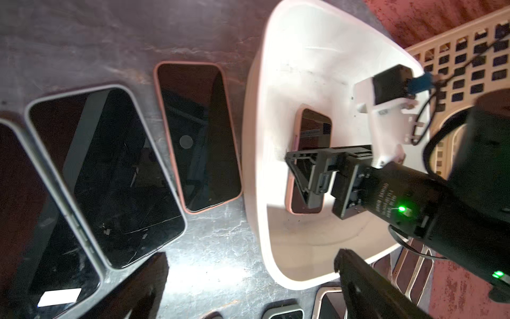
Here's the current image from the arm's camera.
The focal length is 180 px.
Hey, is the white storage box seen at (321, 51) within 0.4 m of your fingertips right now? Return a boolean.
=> true
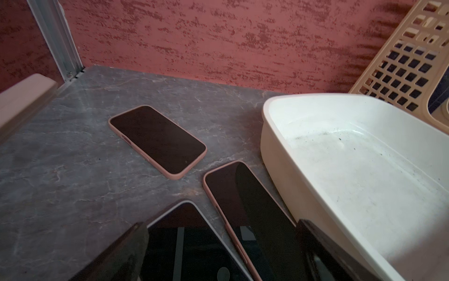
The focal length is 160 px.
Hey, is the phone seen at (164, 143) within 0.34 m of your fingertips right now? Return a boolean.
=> true
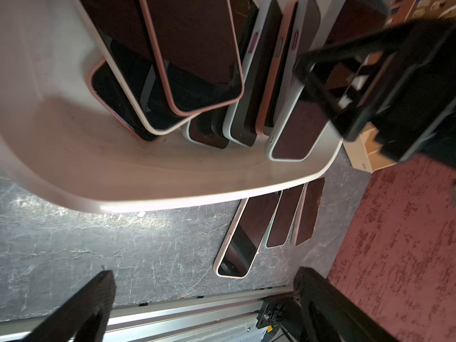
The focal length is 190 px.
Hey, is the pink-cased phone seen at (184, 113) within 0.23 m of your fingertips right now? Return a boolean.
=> true
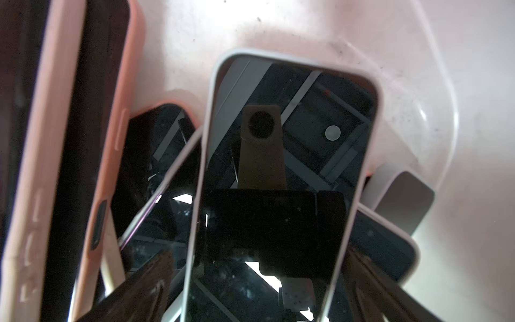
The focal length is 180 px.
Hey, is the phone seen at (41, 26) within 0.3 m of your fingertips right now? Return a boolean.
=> true
